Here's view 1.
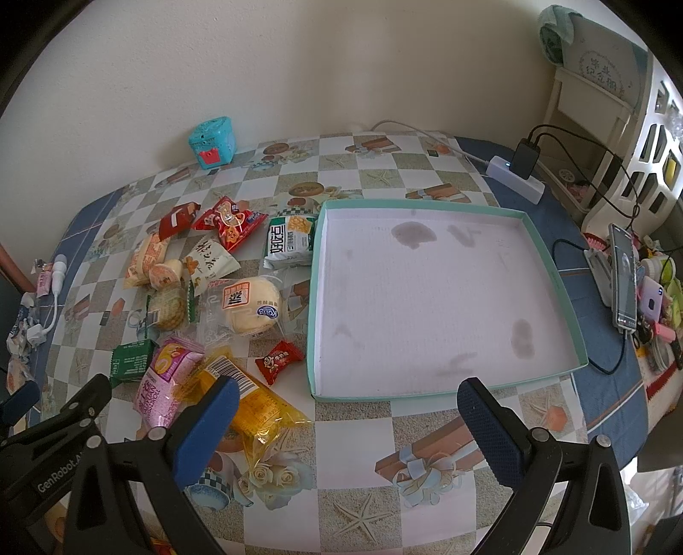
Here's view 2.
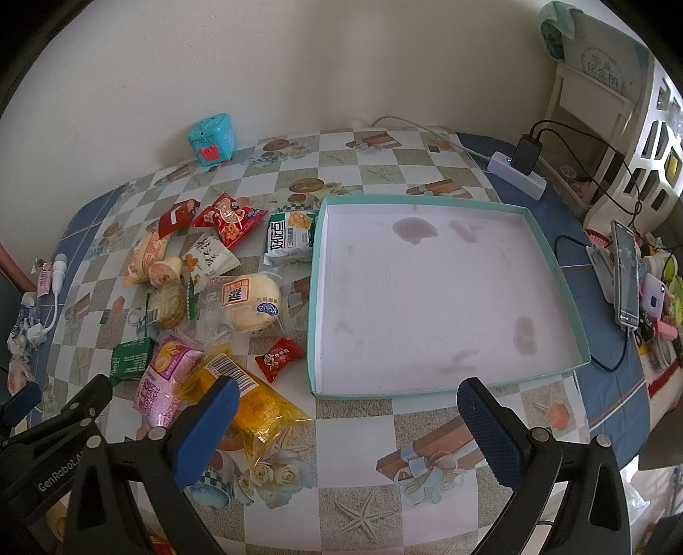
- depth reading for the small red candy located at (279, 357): 23 cm
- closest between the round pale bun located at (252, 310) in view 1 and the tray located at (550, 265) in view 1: the round pale bun
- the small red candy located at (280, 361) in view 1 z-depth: 23 cm
